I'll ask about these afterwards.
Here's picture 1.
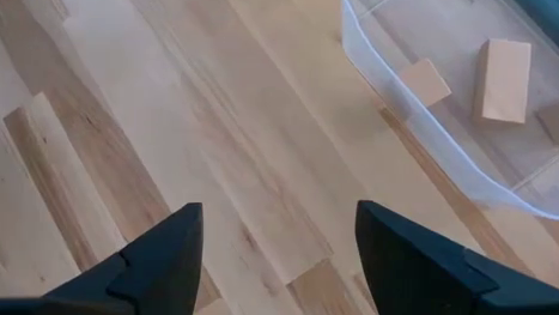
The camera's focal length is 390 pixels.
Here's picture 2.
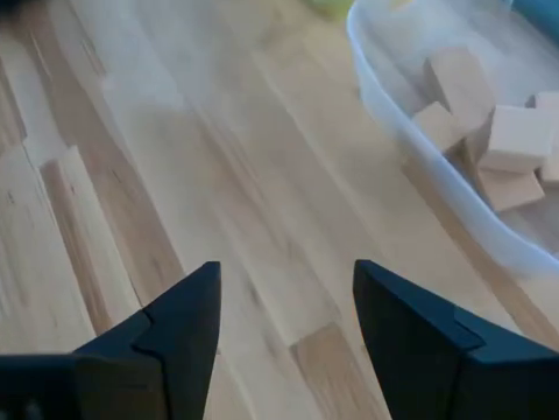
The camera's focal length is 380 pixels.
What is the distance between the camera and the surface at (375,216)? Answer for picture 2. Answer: 27.6 centimetres
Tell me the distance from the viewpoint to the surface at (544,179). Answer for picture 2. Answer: 24.6 centimetres
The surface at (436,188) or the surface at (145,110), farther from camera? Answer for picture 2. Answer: The surface at (145,110)
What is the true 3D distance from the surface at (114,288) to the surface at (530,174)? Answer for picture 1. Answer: 32.2 centimetres
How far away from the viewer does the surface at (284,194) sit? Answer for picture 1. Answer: 30.3 centimetres
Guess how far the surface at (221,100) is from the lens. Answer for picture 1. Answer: 31.6 centimetres
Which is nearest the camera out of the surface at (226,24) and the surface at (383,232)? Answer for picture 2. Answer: The surface at (383,232)
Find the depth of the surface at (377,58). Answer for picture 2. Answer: 30.8 centimetres
